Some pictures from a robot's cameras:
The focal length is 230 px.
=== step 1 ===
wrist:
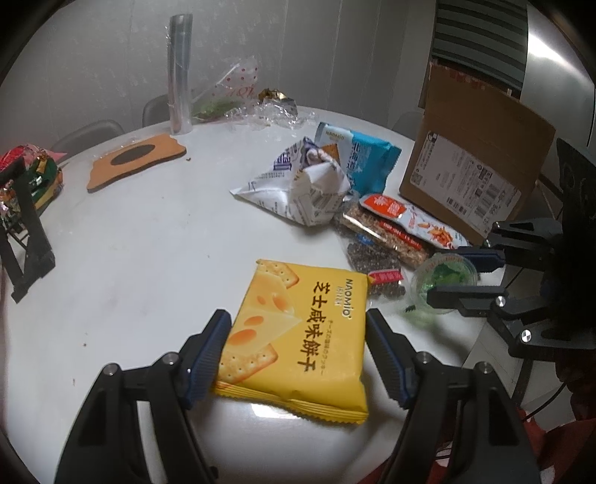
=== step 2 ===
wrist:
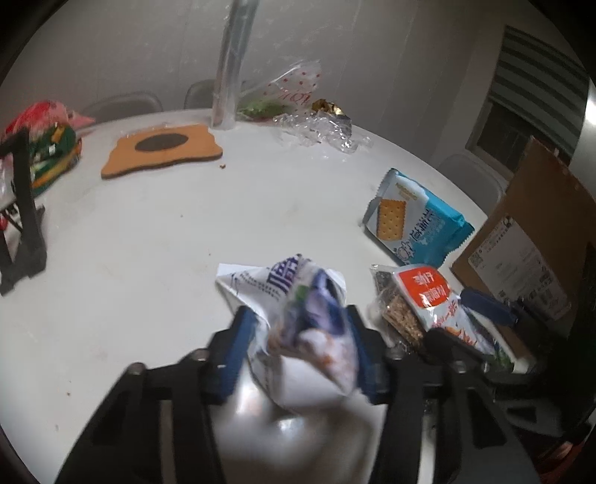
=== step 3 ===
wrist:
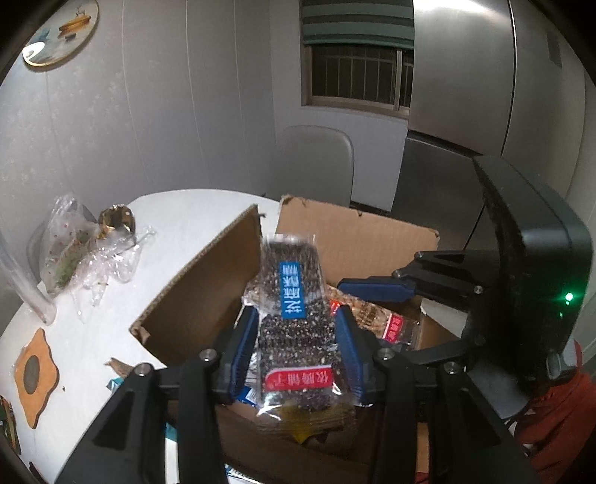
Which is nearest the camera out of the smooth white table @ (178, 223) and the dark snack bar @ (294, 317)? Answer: dark snack bar
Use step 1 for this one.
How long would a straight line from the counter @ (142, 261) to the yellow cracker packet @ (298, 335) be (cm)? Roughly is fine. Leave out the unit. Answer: 15
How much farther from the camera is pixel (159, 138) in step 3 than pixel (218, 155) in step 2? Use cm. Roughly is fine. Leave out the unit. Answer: 65
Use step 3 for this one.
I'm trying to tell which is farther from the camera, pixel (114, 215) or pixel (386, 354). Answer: pixel (114, 215)
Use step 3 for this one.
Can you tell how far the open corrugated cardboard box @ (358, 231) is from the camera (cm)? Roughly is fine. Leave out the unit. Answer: 19
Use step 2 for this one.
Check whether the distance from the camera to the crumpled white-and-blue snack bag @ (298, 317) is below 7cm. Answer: No
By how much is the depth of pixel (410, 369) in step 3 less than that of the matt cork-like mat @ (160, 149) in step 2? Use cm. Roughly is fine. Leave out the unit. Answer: 21
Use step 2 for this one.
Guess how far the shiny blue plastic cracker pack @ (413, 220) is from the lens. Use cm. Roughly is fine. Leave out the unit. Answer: 19
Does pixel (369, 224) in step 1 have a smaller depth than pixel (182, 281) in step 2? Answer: No
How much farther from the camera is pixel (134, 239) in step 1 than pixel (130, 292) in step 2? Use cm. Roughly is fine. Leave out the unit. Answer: 5
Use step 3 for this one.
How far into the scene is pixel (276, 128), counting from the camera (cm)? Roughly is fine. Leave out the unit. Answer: 179
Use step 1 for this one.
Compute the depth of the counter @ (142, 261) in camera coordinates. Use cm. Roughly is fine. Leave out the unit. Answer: 16
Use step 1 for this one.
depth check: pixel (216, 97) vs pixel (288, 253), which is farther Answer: pixel (216, 97)
